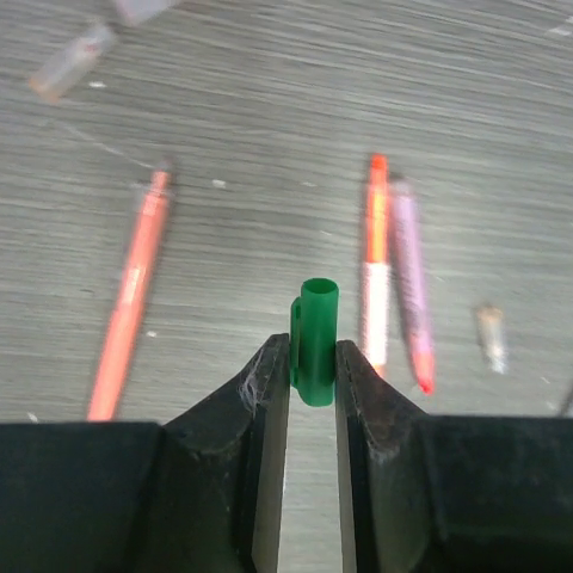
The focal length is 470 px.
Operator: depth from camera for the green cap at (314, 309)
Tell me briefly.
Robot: 13.4 centimetres from the camera.
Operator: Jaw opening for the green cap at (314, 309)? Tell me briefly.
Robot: 1.3 centimetres or so.
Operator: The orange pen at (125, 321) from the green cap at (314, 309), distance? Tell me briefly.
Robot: approx 9.9 centimetres
